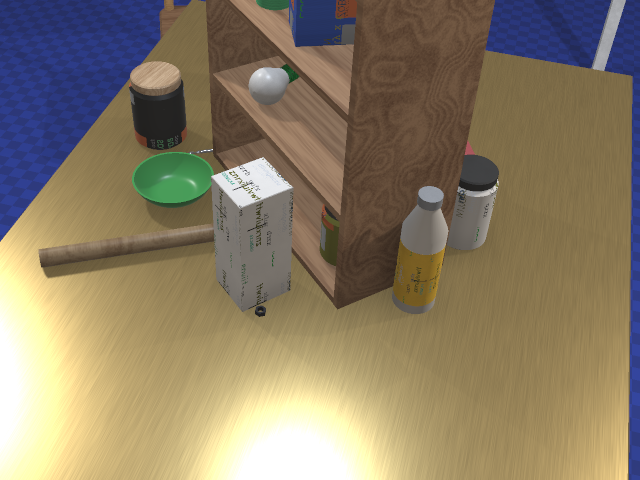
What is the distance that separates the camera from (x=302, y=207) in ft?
4.144

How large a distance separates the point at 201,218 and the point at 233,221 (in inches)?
8.95

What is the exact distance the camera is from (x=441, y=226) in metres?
1.051

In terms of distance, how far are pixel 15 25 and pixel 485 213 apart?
2.729 m

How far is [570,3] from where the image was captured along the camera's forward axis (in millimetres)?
3716

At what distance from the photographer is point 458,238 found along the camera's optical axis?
1.207m

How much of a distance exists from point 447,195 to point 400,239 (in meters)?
0.087

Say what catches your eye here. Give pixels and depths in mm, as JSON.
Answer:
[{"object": "bulb", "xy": [271, 84], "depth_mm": 1161}, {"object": "jar", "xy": [473, 203], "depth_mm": 1161}]

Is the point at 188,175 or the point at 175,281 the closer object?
the point at 175,281

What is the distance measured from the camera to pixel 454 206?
1131mm

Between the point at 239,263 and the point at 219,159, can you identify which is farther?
the point at 219,159

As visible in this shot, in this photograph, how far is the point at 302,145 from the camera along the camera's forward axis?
1.134 metres

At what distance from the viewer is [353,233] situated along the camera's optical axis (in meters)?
1.054

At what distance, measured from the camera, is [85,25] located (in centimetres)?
340.9

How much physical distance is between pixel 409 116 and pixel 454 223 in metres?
0.260

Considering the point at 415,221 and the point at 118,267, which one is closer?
the point at 415,221

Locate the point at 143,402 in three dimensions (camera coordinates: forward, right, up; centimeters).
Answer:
(101.6, -20.5, -18.8)

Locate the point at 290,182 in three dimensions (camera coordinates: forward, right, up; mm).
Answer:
(1303, -44, 85)
